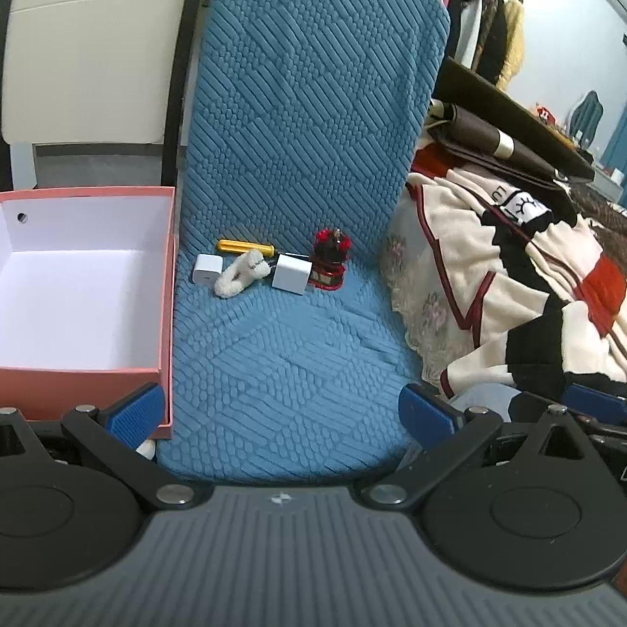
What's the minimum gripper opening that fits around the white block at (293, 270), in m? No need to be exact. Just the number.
0.05

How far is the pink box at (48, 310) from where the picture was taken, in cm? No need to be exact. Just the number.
43

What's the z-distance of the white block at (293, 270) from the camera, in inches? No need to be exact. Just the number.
21

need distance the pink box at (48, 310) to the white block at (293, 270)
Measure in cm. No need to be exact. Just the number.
37

